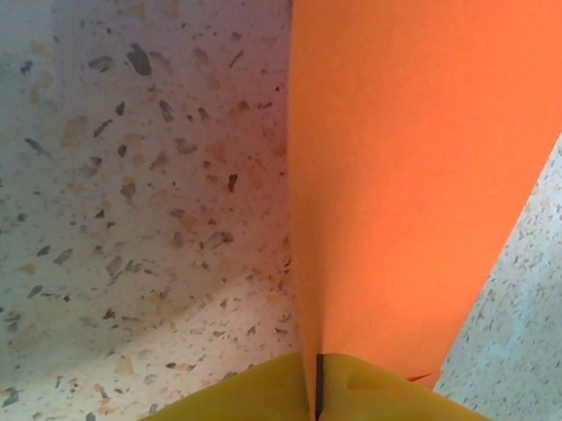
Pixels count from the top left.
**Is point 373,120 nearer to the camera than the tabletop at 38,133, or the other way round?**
Looking at the tabletop at 38,133 and point 373,120, what sits nearer the lens is the tabletop at 38,133.

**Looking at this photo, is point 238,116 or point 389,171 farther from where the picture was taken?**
Comparing how far point 238,116 and point 389,171 are from the camera, the farther is point 389,171.

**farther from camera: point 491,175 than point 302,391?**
Yes

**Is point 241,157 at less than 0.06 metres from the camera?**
No

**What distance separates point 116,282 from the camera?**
From the viewpoint of this photo, point 116,282 is 0.098 metres away.

